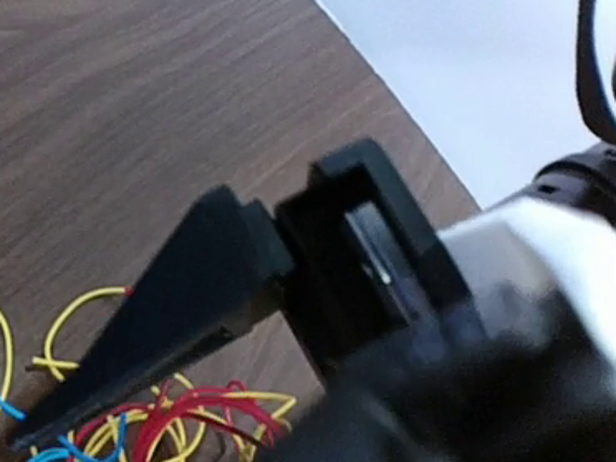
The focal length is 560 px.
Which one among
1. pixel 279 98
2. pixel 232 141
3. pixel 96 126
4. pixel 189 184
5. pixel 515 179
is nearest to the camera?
pixel 96 126

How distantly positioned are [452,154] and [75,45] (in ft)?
1.227

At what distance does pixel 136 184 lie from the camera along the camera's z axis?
252 millimetres

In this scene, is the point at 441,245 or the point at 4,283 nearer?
the point at 441,245

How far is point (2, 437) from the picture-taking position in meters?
0.164

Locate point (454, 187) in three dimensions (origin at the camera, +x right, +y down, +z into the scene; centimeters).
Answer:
(13.0, -3.8, 48.3)

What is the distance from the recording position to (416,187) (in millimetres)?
432

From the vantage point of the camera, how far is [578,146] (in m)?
0.488

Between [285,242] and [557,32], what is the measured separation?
0.449 meters

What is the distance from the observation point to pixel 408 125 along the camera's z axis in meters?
0.473

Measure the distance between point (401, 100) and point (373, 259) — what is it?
444 mm

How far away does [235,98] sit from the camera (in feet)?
1.082

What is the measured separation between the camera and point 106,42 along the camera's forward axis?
0.913ft

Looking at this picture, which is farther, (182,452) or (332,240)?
(182,452)

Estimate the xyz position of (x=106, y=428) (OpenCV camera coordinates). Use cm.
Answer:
(-7.4, 7.2, 18.7)

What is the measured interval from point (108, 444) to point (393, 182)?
0.491 ft

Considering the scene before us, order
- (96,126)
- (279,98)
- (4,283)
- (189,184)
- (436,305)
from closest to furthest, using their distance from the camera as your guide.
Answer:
(436,305), (4,283), (96,126), (189,184), (279,98)

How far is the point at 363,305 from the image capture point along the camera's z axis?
98 millimetres

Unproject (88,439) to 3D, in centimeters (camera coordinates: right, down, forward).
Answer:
(-7.9, 7.6, 18.2)

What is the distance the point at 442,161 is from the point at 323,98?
0.481 feet

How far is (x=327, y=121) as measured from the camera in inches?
15.20

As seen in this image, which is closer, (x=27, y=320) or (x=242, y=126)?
(x=27, y=320)
